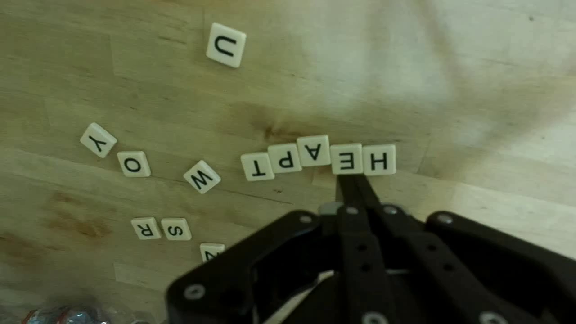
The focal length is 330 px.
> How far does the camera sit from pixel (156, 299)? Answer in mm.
About 296 millimeters.
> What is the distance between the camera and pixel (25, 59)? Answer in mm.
Around 203 millimeters.
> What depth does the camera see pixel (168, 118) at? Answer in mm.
Approximately 207 millimeters.
